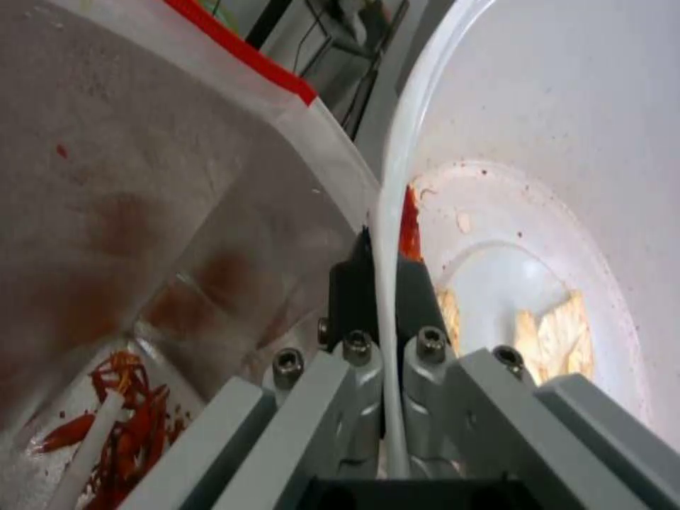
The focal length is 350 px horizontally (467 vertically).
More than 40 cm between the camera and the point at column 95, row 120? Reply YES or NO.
NO.
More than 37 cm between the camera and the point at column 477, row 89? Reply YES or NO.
NO.
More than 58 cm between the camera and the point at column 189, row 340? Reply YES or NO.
NO.
